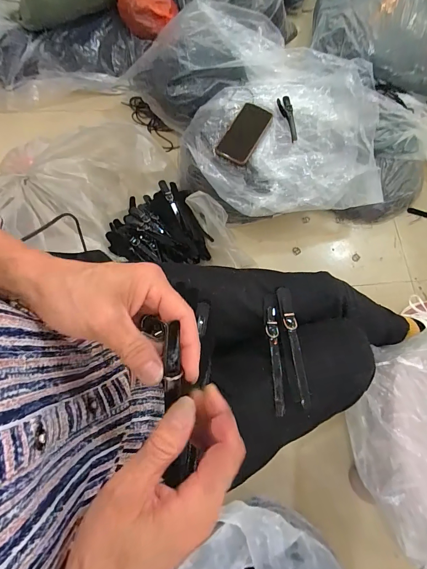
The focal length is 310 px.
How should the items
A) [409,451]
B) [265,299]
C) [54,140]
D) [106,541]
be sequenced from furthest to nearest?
1. [54,140]
2. [409,451]
3. [265,299]
4. [106,541]

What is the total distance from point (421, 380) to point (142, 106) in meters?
1.001

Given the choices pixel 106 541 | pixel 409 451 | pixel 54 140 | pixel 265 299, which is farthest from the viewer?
pixel 54 140

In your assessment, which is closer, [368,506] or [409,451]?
[409,451]

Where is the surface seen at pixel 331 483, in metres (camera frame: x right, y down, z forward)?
(0.265, 0.435, 0.712)

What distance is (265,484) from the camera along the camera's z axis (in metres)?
0.664

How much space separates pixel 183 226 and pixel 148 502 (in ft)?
2.032

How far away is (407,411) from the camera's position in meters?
0.521

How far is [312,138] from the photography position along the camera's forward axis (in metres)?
0.698

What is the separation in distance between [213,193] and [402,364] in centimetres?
53.2

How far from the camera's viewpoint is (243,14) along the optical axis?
816 mm

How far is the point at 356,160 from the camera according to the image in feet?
2.185

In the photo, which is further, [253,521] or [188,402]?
[253,521]

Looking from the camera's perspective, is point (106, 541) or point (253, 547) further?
point (253, 547)

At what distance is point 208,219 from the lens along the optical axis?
2.358 ft

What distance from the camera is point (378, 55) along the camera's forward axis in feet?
2.815

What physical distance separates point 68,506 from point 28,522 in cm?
4.7

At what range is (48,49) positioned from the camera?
88.3 centimetres

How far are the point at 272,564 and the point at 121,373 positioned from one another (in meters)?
0.418

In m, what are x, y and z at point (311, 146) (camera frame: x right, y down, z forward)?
(0.237, -0.332, 0.692)

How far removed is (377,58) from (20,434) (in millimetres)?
1197

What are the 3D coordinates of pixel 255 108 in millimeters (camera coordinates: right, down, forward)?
(105, -434, 711)

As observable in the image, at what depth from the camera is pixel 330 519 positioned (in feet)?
2.293
